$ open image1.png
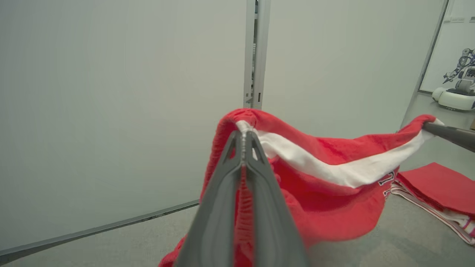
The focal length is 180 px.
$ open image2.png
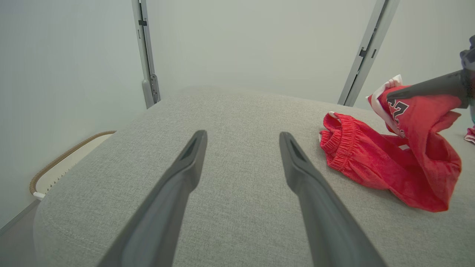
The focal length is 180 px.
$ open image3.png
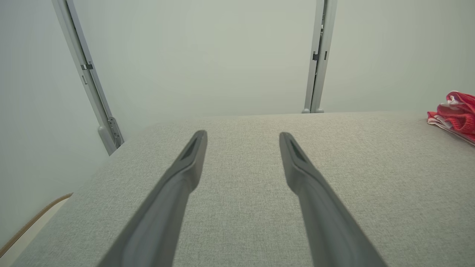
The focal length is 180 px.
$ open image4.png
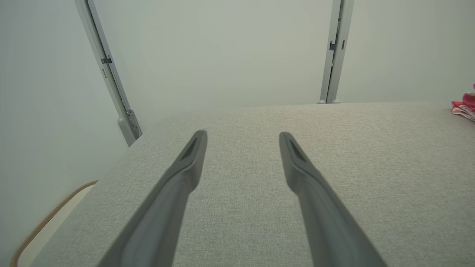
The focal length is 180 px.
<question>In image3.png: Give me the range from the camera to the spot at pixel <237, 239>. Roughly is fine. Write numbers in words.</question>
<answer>Two hundred fourteen millimetres.</answer>
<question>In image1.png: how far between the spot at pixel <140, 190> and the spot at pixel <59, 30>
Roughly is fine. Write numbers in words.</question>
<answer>Five hundred eighteen millimetres.</answer>
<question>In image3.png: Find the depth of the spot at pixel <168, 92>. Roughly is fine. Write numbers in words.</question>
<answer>Eight hundred sixty-one millimetres.</answer>
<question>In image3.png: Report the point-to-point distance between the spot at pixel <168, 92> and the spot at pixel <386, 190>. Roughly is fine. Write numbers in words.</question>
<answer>Eight hundred fifty-two millimetres.</answer>
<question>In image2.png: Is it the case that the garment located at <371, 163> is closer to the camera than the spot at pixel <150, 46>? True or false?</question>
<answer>True.</answer>
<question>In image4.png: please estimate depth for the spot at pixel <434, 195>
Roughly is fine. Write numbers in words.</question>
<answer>Two hundred twenty-three millimetres.</answer>
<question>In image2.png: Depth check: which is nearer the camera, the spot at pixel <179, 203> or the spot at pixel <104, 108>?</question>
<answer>The spot at pixel <179, 203>.</answer>
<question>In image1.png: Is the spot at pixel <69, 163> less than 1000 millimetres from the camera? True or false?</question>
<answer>True.</answer>
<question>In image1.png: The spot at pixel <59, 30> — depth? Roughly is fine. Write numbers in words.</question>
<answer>Four hundred nine millimetres.</answer>
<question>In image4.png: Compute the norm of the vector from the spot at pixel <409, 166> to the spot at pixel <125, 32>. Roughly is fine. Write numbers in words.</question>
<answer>One thousand twenty-nine millimetres.</answer>
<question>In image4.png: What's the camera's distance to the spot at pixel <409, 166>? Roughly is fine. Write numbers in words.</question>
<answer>Two hundred sixty-eight millimetres.</answer>
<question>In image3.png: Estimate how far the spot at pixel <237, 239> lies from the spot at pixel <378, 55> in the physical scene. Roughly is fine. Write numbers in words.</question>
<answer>Nine hundred forty millimetres.</answer>
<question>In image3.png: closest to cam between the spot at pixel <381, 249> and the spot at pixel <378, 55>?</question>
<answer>The spot at pixel <381, 249>.</answer>
